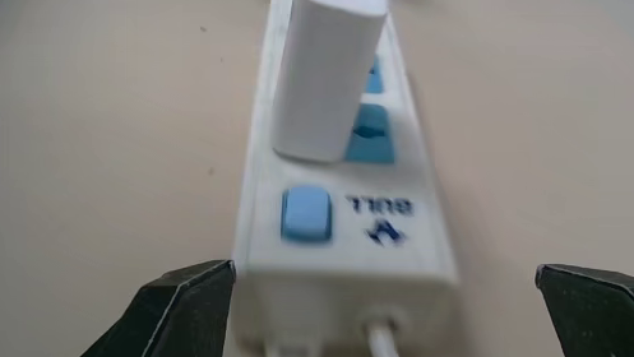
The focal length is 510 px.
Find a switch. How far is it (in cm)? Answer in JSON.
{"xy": [306, 203], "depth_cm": 13.1}
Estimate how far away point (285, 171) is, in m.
0.14
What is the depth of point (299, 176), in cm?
14.1
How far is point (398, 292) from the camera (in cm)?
12.6
